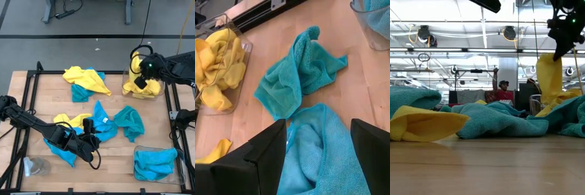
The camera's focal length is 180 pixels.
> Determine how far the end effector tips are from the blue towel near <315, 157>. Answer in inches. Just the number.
6.5
